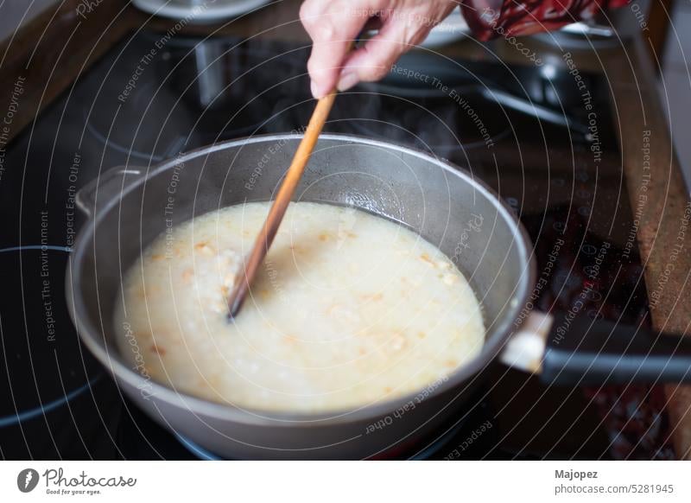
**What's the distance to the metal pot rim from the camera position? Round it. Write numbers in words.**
Fifty-four centimetres.

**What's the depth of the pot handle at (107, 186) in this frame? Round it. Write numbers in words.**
Sixty-eight centimetres.

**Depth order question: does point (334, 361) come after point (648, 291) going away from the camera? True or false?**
False.

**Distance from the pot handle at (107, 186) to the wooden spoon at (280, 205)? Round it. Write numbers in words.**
Thirteen centimetres.

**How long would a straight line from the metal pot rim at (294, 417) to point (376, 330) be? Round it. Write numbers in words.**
Thirteen centimetres.

